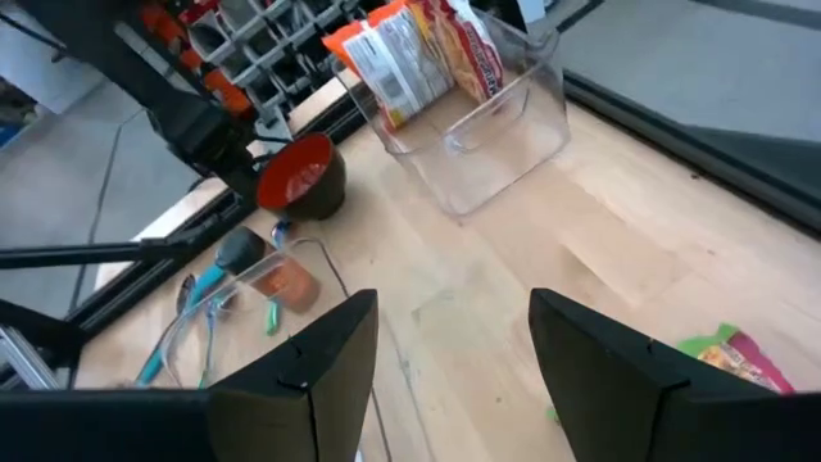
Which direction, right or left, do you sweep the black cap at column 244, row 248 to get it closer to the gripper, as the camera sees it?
right
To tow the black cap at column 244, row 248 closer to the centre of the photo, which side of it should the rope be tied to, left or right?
right
